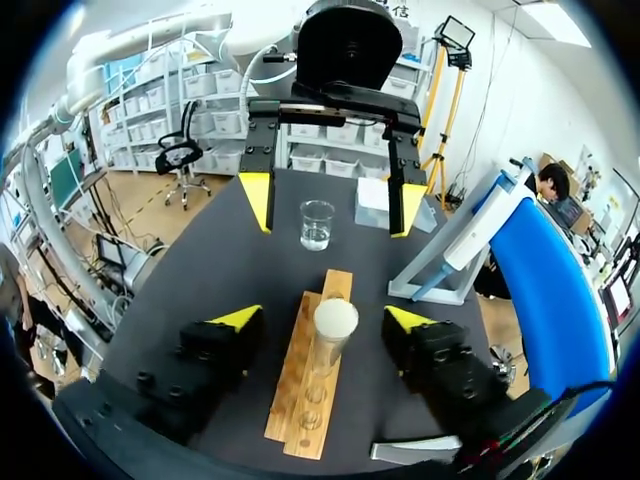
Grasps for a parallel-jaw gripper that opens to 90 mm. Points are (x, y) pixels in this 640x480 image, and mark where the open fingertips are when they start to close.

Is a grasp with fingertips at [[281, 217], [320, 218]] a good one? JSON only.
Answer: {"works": false, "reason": "finger_hits_object"}

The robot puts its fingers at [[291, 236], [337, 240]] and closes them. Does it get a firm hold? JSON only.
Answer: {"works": false, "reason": "slips"}

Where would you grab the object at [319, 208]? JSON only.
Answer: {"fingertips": [[294, 220], [337, 224]]}

